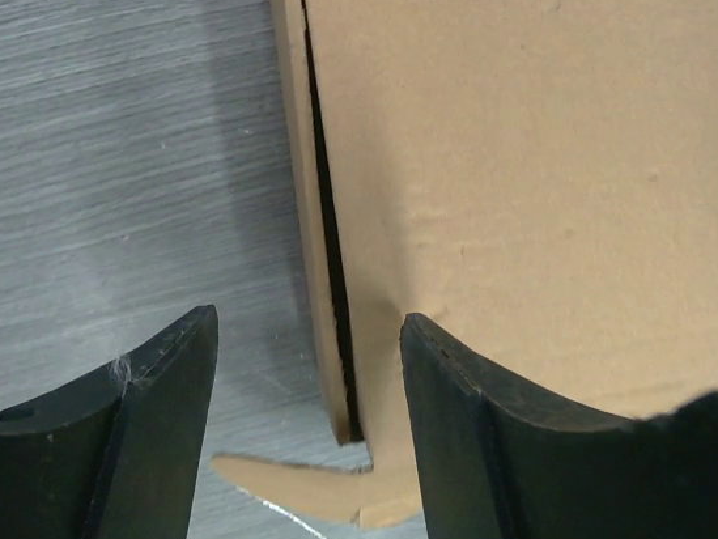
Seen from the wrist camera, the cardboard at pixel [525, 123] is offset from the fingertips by 7.1 centimeters right.
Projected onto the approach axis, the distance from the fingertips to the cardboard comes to 5.7 centimeters.
